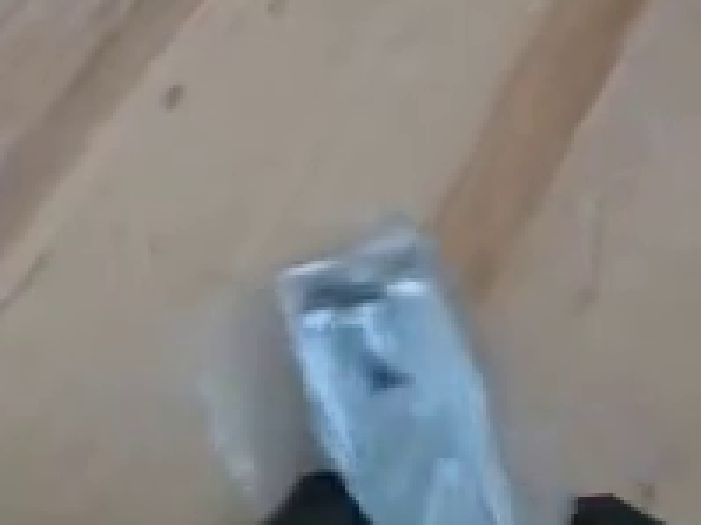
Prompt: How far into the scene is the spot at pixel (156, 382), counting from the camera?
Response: 83 millimetres

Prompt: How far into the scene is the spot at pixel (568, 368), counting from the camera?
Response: 86 millimetres

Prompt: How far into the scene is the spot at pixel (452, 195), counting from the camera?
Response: 91 millimetres

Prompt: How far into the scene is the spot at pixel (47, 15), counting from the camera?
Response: 98 millimetres

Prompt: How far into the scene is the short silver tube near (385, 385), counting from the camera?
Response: 86 millimetres

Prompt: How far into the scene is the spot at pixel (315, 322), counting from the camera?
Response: 86 millimetres

